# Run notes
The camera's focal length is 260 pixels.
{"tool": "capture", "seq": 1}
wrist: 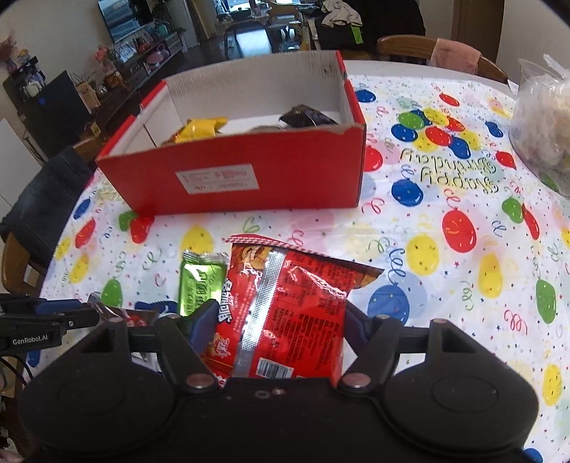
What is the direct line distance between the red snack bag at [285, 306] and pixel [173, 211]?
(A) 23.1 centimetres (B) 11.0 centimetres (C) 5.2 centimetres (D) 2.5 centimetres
A
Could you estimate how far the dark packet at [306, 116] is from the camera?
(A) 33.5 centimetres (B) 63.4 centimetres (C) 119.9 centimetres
A
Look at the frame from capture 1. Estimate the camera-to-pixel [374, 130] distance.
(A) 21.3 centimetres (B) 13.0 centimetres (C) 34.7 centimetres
C
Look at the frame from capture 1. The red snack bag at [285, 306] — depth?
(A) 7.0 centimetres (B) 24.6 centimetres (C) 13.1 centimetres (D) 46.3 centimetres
C
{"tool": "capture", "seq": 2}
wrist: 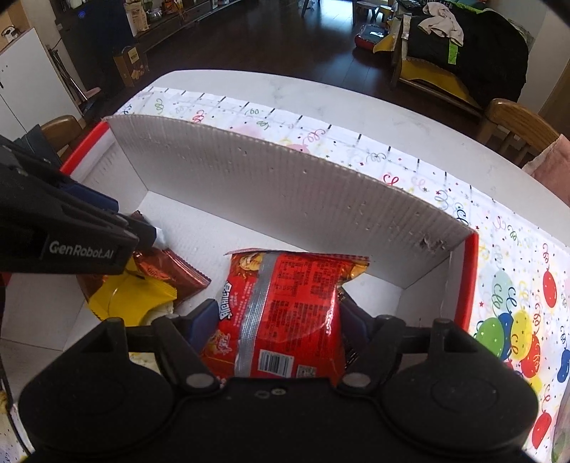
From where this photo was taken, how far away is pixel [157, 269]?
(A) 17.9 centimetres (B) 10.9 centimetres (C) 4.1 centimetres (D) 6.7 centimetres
A
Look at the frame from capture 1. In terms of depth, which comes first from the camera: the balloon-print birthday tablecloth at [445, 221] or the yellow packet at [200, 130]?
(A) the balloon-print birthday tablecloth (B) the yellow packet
A
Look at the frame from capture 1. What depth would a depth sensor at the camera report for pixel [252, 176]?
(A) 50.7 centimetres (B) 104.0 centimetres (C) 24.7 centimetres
C
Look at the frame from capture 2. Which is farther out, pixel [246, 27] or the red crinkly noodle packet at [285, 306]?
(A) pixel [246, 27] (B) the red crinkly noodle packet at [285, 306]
A
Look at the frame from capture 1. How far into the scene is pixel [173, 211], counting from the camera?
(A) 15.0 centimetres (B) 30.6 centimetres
B
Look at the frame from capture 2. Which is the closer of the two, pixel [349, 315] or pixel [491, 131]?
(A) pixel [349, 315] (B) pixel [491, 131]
A
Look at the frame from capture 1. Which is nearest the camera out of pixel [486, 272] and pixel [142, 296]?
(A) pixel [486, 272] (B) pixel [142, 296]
A
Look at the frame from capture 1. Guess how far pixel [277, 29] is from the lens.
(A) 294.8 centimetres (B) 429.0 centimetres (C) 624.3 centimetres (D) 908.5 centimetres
A
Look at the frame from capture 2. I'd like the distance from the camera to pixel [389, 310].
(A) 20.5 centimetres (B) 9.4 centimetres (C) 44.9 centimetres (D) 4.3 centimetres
A
